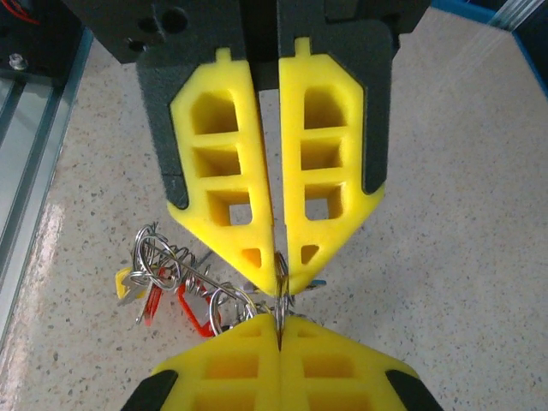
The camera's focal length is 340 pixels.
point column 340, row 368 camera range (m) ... 0.07
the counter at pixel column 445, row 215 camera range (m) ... 0.38
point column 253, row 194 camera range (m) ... 0.08
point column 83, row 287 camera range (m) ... 0.24
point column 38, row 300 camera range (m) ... 0.23
